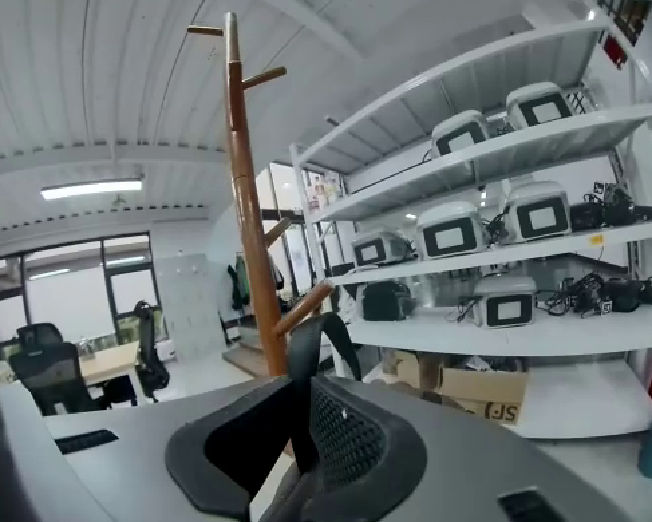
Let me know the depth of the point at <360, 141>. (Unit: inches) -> about 47.6 in
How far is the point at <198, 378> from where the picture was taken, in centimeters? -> about 206.9 cm
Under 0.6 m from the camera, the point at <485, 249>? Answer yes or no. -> no
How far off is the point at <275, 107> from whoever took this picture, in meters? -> about 1.818 m
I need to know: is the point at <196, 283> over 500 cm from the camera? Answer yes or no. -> no
